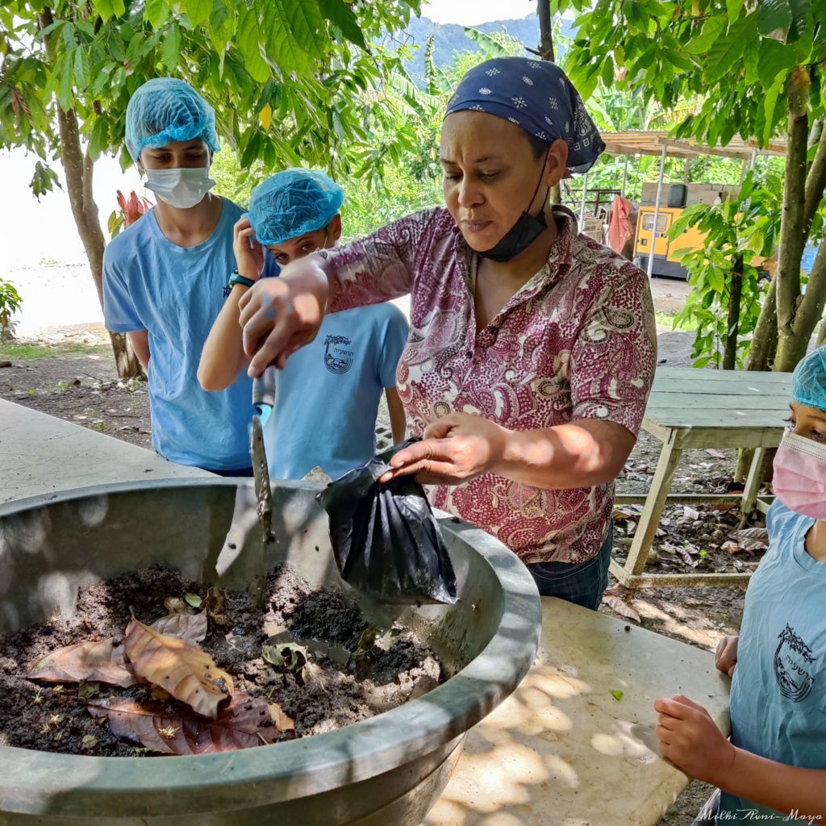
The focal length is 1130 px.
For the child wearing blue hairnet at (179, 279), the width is one foot.
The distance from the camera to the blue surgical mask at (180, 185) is seven feet.
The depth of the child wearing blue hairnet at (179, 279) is seven feet.
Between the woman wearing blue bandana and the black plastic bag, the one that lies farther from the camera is the woman wearing blue bandana.
